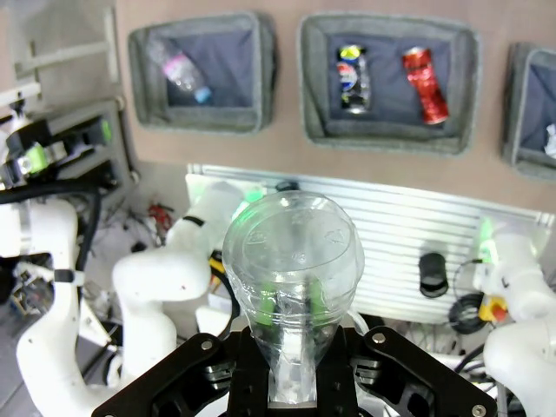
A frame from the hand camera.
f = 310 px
how far away is the spot at pixel column 162, row 185 from the camera in this shot
(Unit: inches)
About 76.9 inches

depth of the spot at pixel column 343, row 98
(Unit: inches)
About 19.6 inches

Could you estimate how far the spot at pixel column 441, row 261 is from the camera in inches?
About 30.4 inches

